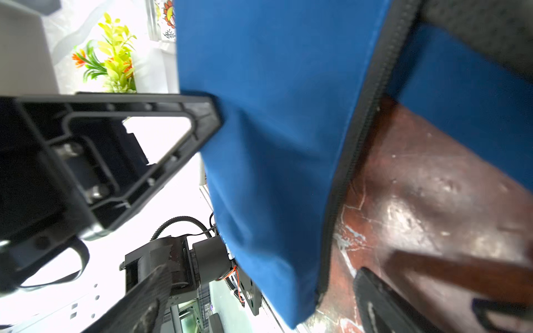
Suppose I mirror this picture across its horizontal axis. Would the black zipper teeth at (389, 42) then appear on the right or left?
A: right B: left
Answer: A: right
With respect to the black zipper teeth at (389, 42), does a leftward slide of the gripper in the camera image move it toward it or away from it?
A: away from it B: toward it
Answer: A: away from it
